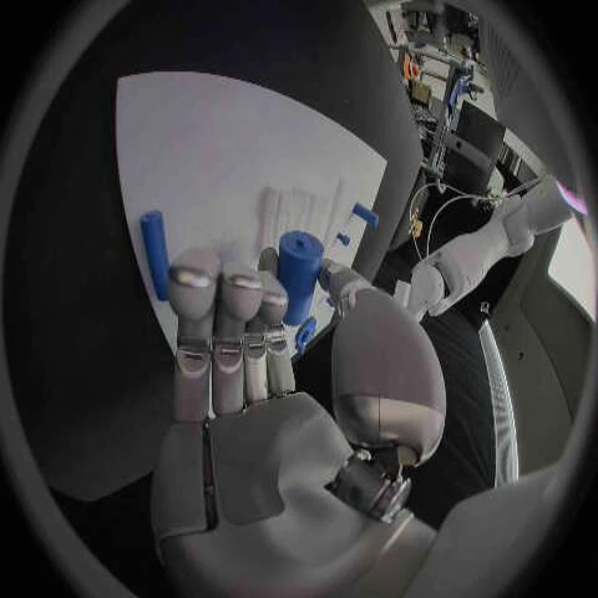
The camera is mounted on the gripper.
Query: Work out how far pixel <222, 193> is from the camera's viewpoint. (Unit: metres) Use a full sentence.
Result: The z-distance from the camera to pixel <222, 193> is 0.113 metres.
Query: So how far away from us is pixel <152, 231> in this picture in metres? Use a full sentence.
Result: Pixel <152, 231> appears at a camera distance of 0.075 metres.
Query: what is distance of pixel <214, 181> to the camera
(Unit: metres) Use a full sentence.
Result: In camera coordinates, pixel <214, 181> has a depth of 0.104 metres.
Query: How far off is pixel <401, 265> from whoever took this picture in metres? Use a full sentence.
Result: Pixel <401, 265> is at a depth of 2.141 metres.
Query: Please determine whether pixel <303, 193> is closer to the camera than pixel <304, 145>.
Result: no
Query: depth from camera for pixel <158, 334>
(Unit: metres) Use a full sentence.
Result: Measured from the camera, pixel <158, 334> is 0.127 metres away.
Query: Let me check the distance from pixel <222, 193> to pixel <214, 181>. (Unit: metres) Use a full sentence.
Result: The actual distance between pixel <222, 193> and pixel <214, 181> is close to 0.011 metres.
